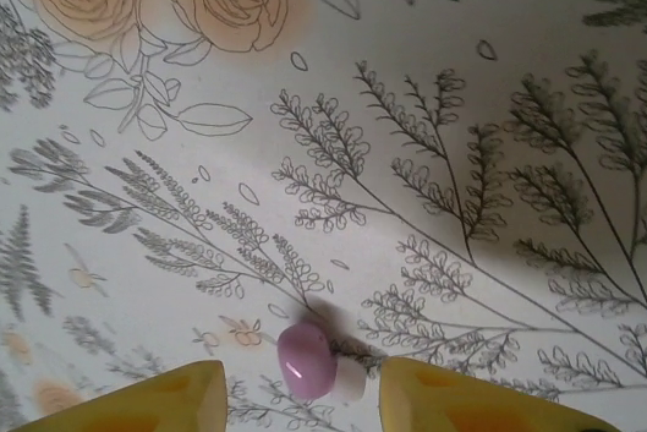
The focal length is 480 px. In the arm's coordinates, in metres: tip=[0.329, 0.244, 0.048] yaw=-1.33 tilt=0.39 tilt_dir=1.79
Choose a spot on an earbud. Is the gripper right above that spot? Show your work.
Earbud: pixel (306, 359)
Going straight down, the gripper lands at: (352, 284)
Offset right in the image ≈ -0.009 m
Offset up in the image ≈ -0.018 m
Image right, in the arm's axes = (cos(yaw), sin(yaw)) = (cos(-1.33), sin(-1.33)) = (0.238, -0.971)
Image up, in the arm's axes = (-sin(yaw), cos(yaw)) = (0.971, 0.238)
Move = offset right × image right + offset up × image up = -0.009 × (0.238, -0.971) + (-0.018) × (0.971, 0.238) = (-0.020, 0.004) m
Goal = tip + move = (0.329, 0.244) + (-0.020, 0.004) = (0.309, 0.248) m
Distance to move = √((-0.020)² + 0.004²) = 0.02040 m
Lined up (within 0.02 m)? 0.02040 ≥ 0.02, so no
